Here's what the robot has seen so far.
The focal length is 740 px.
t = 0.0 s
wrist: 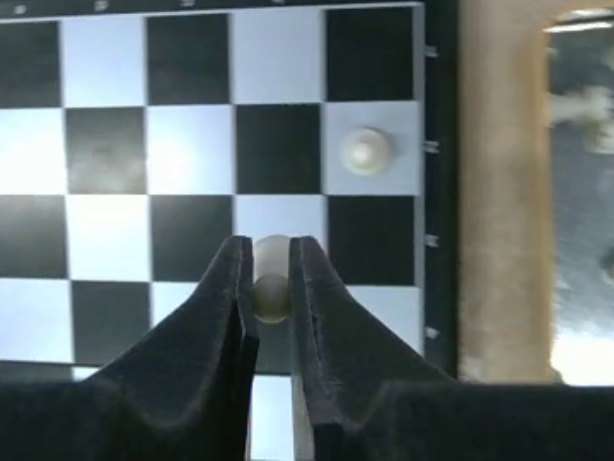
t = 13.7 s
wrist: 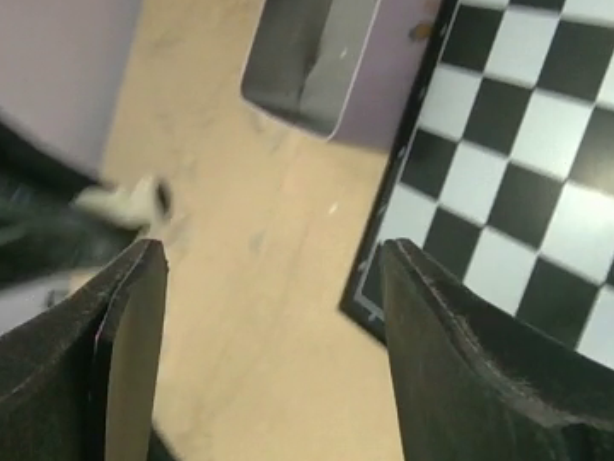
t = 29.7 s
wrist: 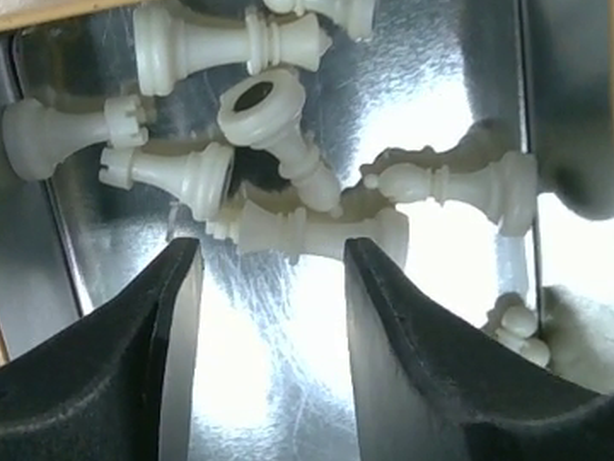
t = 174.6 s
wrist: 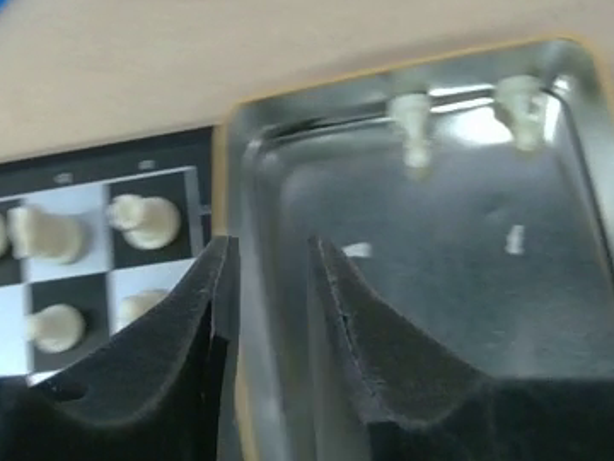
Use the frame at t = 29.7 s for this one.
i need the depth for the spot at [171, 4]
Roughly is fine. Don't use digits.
fifteen centimetres
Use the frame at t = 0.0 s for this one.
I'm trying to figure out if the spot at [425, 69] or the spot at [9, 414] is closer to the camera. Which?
the spot at [9, 414]
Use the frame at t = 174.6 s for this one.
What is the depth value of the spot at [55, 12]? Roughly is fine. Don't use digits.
thirty centimetres
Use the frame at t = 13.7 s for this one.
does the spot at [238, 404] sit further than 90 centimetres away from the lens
no
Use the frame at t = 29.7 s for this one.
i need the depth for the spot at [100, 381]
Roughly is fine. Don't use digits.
eight centimetres
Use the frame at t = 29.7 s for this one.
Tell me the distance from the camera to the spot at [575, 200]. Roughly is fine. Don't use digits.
sixteen centimetres
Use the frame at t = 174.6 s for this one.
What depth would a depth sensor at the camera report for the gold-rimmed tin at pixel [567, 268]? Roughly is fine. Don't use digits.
twenty-five centimetres
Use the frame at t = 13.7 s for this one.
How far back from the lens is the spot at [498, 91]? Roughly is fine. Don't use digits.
thirty-four centimetres
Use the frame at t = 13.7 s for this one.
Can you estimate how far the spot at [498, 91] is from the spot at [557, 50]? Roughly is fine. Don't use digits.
three centimetres
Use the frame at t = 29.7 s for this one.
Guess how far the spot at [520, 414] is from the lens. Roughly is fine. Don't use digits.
seven centimetres
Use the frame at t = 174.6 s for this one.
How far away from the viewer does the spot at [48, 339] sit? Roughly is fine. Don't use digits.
twenty-five centimetres
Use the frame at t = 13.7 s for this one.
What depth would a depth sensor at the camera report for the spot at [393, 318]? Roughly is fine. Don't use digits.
thirteen centimetres
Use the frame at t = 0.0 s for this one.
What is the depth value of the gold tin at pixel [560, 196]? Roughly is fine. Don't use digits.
twenty-six centimetres
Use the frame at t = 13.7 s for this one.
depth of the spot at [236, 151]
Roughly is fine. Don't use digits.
fifty-six centimetres
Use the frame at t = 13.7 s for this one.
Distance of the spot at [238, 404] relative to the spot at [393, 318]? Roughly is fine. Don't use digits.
thirty-nine centimetres
